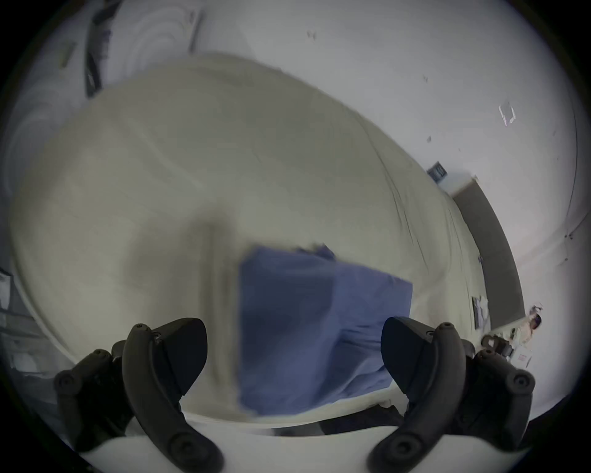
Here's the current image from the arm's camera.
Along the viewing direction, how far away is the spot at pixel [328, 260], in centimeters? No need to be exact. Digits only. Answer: 27
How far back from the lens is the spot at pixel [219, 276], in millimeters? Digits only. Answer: 203
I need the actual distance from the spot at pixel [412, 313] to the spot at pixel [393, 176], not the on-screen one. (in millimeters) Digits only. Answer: 558
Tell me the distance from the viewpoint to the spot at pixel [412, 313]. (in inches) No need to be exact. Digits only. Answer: 12
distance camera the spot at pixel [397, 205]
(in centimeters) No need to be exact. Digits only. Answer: 51
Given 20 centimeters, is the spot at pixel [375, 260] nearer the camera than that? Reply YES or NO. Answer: NO
